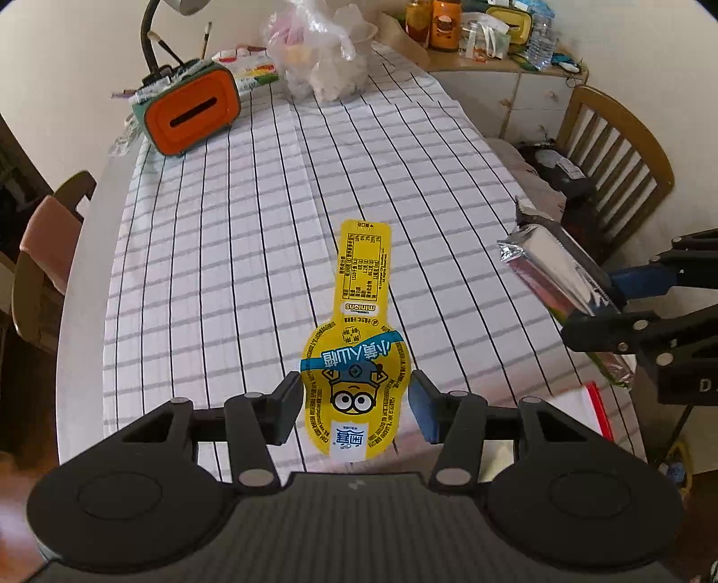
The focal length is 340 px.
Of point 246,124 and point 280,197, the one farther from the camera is point 246,124.
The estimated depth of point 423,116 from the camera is 572 mm.
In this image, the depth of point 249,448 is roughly 70 mm.
